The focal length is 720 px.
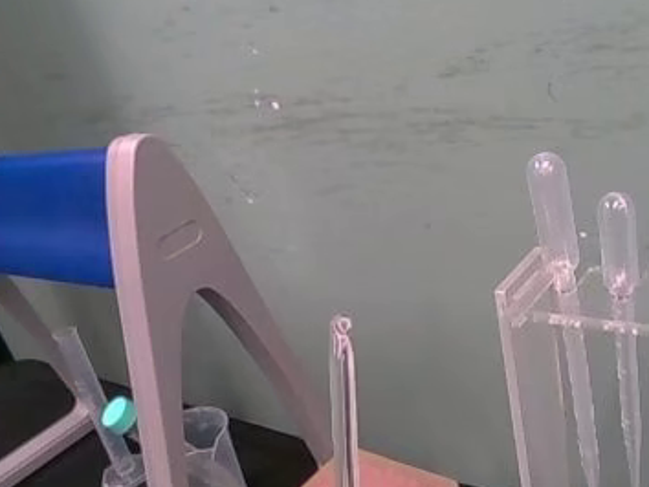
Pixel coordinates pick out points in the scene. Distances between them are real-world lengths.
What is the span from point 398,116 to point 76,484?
437 mm

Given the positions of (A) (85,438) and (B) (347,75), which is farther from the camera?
(B) (347,75)

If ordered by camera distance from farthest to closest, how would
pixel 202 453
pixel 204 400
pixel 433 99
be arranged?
1. pixel 204 400
2. pixel 433 99
3. pixel 202 453

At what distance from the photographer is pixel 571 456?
1.251ft

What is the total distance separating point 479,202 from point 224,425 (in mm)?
342

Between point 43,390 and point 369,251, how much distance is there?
1.226 feet

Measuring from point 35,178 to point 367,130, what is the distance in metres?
0.41

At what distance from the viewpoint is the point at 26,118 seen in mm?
1109

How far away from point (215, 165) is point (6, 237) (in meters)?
0.48

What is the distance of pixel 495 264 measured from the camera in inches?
27.76

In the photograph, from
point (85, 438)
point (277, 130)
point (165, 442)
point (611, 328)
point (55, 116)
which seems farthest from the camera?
point (55, 116)

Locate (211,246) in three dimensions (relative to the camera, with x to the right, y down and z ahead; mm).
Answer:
(-57, 2, 368)

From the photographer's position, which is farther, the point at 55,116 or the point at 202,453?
the point at 55,116

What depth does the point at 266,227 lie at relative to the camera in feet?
2.90

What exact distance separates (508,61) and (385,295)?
0.978ft

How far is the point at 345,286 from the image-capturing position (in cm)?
84.2

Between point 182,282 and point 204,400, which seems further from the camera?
point 204,400

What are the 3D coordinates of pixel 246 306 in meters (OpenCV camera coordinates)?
(-0.042, 0.035, 0.389)

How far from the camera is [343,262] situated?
2.716ft

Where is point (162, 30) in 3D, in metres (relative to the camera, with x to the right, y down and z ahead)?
(-0.186, -0.243, 0.843)

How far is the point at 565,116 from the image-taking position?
0.60 meters

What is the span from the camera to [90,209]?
0.36 meters

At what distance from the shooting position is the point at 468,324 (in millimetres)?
756
